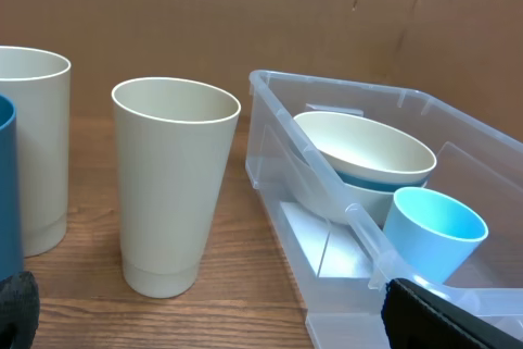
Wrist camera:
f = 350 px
The container at (500, 176) closer than 30 in to the fingertips? Yes
The bowl at (372, 157) closer than 7 in to the fingertips? No
